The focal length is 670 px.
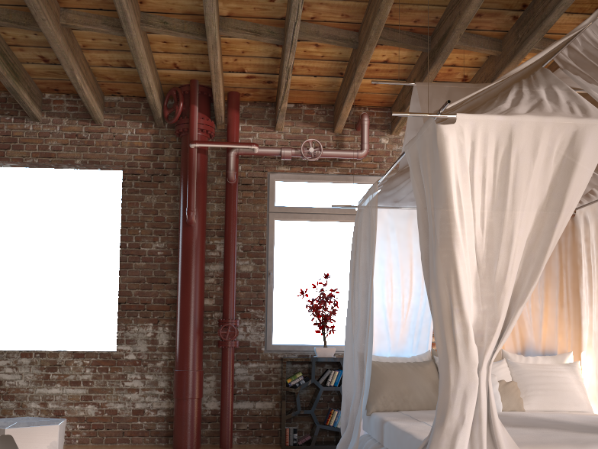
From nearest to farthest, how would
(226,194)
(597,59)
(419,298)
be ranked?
(597,59)
(419,298)
(226,194)

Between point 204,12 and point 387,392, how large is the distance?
297 centimetres

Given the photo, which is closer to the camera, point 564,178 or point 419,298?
point 564,178

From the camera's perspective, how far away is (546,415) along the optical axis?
4.62m

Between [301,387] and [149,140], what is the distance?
2.84 metres

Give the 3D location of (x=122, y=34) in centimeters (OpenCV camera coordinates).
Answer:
(-137, -145, 537)

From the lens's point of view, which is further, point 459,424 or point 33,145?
point 33,145

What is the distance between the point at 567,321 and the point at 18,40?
5073mm

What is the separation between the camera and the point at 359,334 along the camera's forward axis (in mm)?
4947

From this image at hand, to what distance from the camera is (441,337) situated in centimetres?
320

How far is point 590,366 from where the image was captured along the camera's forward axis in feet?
17.2

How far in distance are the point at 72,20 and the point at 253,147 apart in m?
1.83

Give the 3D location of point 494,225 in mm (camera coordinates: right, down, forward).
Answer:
(940, 7, 3241)

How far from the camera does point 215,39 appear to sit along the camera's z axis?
200 inches

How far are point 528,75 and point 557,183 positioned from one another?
3.31 feet

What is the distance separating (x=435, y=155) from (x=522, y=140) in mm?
414

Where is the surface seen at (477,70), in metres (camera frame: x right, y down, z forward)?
(1.59, -1.36, 6.15)

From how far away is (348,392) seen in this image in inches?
204

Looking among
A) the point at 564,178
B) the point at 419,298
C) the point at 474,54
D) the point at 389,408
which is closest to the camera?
the point at 564,178

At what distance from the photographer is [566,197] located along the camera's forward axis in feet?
10.6

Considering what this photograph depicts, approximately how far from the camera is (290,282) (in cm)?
670

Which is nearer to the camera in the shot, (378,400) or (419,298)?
(378,400)

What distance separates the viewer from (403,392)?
4.89m
